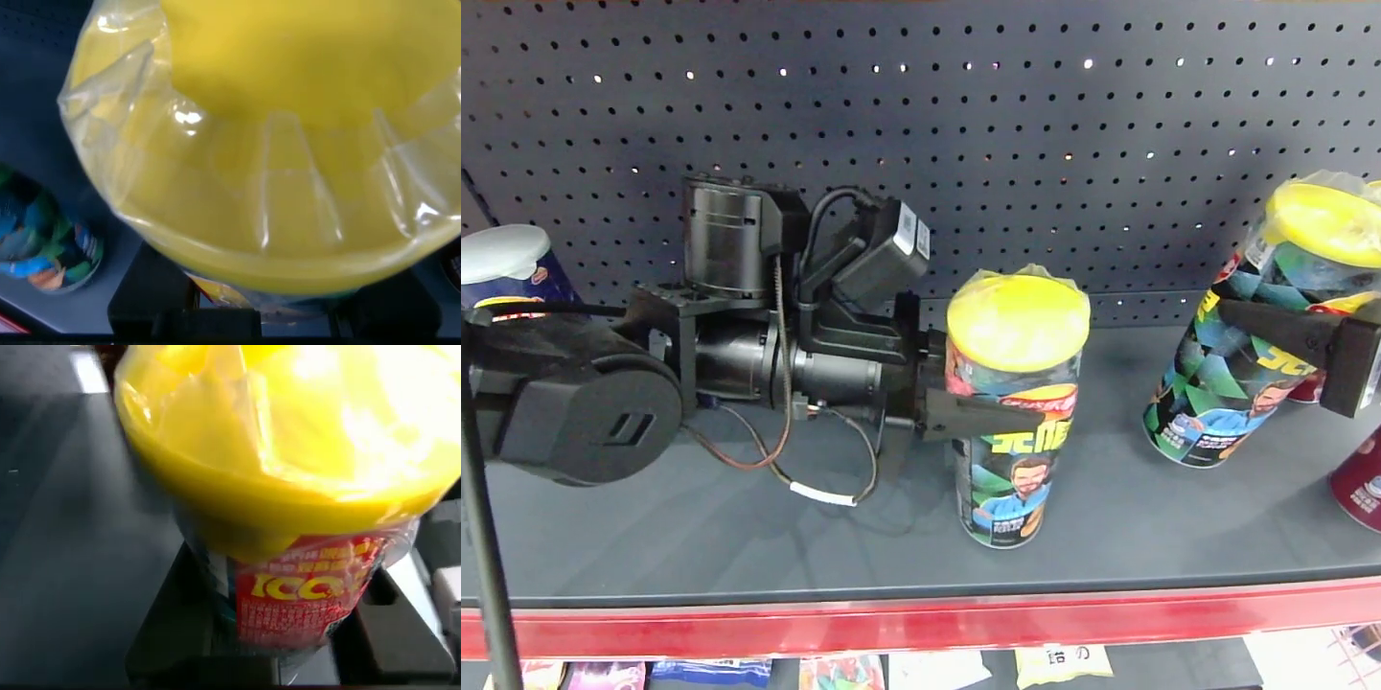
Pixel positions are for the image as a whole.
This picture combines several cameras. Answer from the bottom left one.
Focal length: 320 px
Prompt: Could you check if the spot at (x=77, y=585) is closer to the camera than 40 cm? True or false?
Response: True.

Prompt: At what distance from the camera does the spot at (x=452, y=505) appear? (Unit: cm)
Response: 46 cm.

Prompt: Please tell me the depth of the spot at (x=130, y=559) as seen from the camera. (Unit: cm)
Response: 28 cm.

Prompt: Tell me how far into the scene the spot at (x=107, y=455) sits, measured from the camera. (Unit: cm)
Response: 39 cm.

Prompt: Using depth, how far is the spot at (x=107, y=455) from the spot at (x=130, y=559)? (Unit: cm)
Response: 17 cm.

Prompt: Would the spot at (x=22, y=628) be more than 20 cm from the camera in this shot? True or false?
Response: True.

